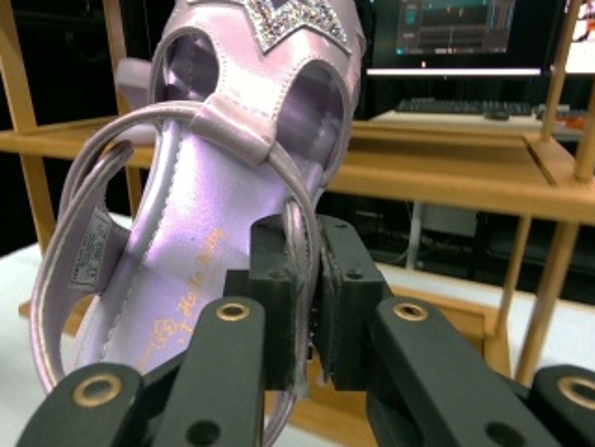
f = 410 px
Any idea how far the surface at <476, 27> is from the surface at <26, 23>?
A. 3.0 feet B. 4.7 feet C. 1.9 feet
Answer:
B
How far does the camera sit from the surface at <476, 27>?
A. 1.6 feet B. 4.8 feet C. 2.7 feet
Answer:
B
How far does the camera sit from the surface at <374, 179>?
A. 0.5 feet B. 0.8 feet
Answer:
B
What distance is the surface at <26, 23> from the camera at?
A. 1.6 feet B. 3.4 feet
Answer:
B
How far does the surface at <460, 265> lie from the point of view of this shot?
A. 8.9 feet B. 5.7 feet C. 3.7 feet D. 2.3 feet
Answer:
B
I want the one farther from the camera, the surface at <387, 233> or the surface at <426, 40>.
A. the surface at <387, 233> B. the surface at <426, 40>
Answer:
A
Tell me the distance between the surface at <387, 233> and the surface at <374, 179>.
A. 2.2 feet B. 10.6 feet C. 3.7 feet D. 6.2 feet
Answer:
D
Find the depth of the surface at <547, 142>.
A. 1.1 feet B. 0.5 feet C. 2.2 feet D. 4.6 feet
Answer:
A
